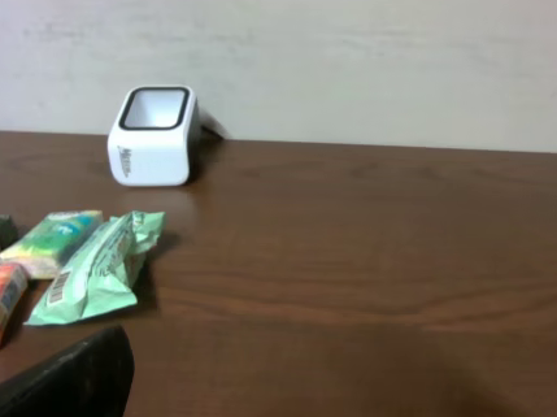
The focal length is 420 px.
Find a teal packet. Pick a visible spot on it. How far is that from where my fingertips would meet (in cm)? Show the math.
Where the fingertips would meet: at (338, 362), depth ≈ 9.5 cm
Teal packet: at (90, 289), depth ≈ 29.8 cm
Forward = object depth − fingertip depth = 29.8 − 9.5 = 20.3 cm
Right of the fingertips ≈ -17.7 cm
Down from the fingertips ≈ 2.3 cm
Straight-line distance = √(forward² + right² + down²) = √(20.3² + (-17.7)² + 2.3²) = 27.0 cm
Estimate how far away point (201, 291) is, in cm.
34.5
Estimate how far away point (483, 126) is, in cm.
59.5
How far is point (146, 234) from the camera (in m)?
0.357
